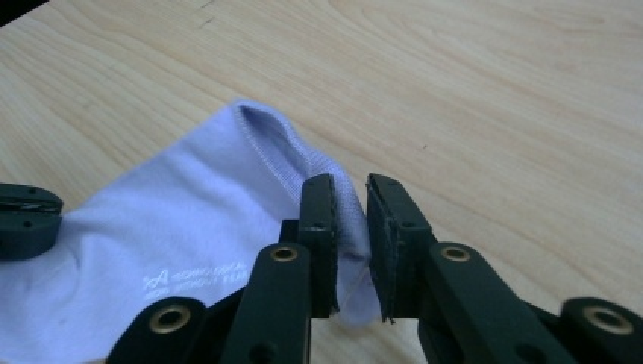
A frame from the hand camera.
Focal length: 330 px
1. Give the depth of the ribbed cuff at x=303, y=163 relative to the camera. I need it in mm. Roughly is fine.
115
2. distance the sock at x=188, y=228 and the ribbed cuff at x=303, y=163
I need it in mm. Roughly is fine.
55
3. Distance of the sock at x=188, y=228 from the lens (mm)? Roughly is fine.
130
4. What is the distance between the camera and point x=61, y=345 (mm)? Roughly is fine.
105
